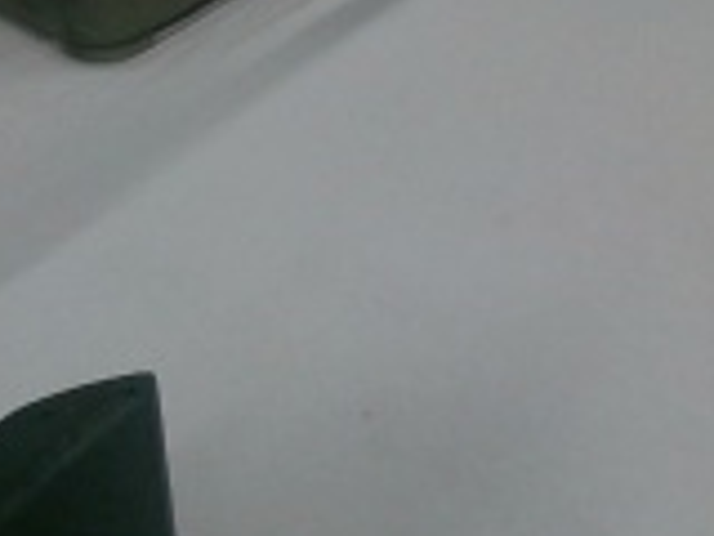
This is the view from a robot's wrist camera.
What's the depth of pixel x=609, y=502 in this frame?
About 14.3 cm.
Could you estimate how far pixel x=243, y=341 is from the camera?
About 16.8 cm.
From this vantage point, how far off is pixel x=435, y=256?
About 18.1 cm.
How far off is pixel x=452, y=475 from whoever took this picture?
About 14.8 cm.
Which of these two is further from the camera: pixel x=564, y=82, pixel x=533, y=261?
Pixel x=564, y=82.
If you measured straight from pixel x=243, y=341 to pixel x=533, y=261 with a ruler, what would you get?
About 5.4 cm.
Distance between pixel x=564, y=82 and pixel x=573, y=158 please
About 2.6 cm.
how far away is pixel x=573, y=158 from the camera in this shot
About 20.0 cm.
